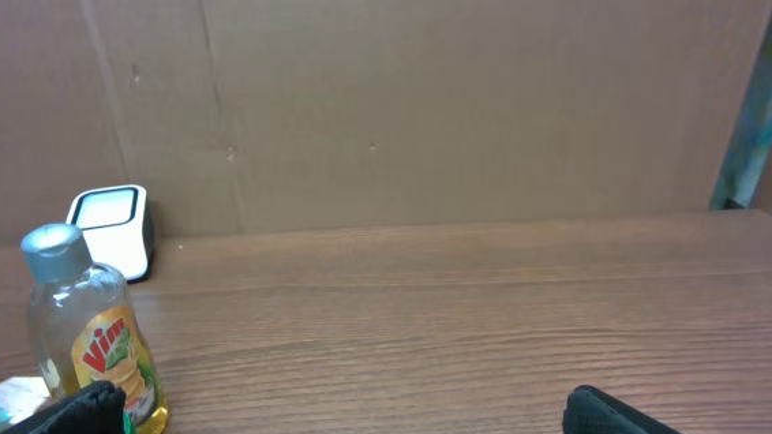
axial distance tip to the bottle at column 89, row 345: 141 millimetres
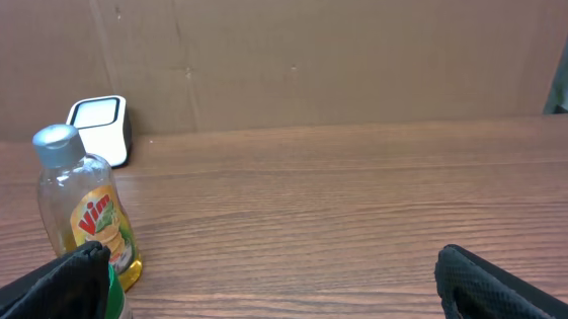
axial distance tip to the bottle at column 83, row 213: 142 millimetres
